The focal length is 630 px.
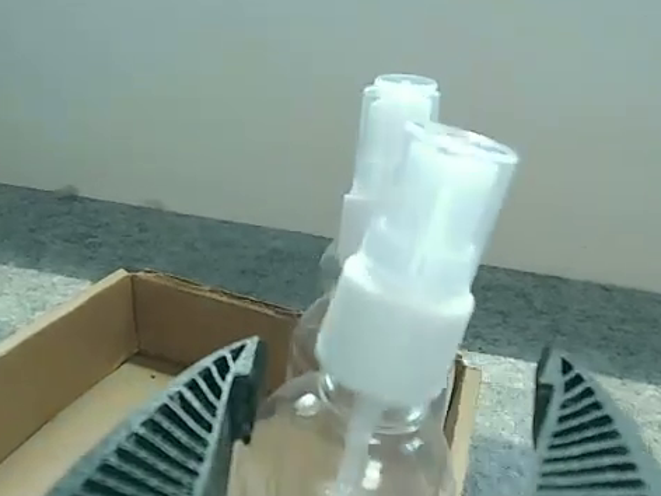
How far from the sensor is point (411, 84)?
6.68 inches

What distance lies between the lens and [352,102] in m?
0.391

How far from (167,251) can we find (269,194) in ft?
0.264

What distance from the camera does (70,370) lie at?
0.243 m

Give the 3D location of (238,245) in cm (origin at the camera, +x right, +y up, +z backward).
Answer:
(-5.8, 0.1, -40.0)

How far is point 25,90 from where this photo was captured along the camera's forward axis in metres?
0.424

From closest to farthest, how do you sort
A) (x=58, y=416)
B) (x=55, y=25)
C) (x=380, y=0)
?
(x=58, y=416)
(x=380, y=0)
(x=55, y=25)

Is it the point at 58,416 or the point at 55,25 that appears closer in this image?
the point at 58,416

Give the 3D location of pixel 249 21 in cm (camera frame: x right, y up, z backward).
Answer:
(-4.9, 13.8, -38.2)

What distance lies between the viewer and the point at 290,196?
0.422 metres

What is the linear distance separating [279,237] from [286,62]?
0.112m

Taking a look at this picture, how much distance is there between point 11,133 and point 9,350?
0.279m

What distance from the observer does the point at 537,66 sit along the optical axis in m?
0.365

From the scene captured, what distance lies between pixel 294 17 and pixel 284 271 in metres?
0.153

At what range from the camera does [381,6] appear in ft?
1.202

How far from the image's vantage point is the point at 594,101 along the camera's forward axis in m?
0.367

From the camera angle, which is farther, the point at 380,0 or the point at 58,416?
the point at 380,0

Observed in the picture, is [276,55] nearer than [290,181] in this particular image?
Yes

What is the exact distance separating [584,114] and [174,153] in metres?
0.261

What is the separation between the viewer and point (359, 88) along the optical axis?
387mm

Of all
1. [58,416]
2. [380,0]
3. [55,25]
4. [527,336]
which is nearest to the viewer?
[58,416]

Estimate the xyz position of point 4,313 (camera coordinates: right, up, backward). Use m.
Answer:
(-0.157, -0.031, -0.306)

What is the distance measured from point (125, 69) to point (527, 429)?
32.0 cm
